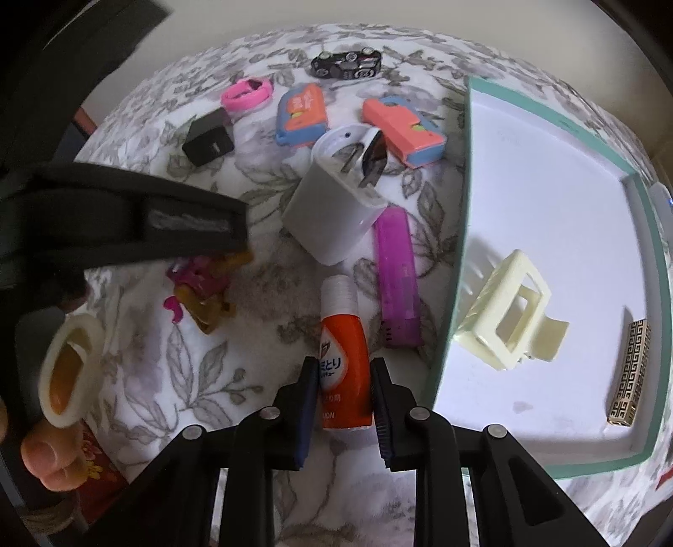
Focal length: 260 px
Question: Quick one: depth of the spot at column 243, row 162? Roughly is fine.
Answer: 18 cm

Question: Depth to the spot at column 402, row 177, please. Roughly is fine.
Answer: 16 cm

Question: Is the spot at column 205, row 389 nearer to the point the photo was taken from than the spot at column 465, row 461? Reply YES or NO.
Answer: NO

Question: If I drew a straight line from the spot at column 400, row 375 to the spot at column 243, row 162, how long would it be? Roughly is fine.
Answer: 20 cm

